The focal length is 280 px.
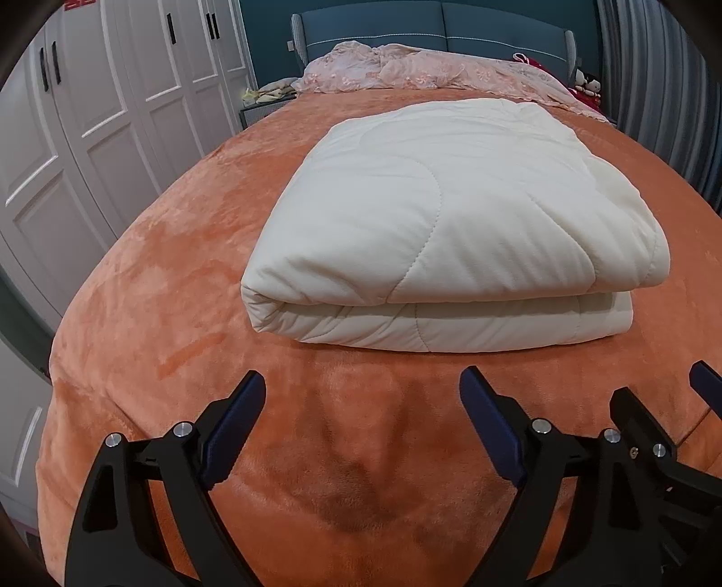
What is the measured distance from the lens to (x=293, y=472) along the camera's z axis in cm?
13.2

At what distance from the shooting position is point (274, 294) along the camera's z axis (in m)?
0.134

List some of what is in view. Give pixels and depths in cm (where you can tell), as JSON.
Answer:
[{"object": "blue headboard", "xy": [432, 35]}, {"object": "pink lace cover", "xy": [432, 72]}, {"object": "cream quilted comforter", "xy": [442, 216], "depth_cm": 11.3}, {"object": "orange bed cover", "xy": [189, 252], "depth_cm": 27.8}]

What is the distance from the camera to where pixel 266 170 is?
1.372 ft

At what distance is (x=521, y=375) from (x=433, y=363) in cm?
6.2

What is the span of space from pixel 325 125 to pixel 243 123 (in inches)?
56.13

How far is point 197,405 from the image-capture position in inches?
6.26

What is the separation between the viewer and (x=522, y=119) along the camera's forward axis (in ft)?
0.596

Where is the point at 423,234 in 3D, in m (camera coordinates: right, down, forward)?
(0.026, -0.025, 0.115)

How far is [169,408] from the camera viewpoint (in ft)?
0.516

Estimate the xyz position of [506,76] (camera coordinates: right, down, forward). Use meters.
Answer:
(0.757, -1.135, 0.971)

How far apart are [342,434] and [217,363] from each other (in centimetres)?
10.6

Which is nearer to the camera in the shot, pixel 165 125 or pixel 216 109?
pixel 165 125

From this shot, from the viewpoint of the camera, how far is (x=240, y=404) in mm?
87

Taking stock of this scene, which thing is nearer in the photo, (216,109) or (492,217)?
(492,217)

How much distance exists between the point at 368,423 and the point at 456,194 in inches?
5.15

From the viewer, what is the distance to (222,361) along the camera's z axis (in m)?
0.182

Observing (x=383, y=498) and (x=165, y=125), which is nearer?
(x=383, y=498)
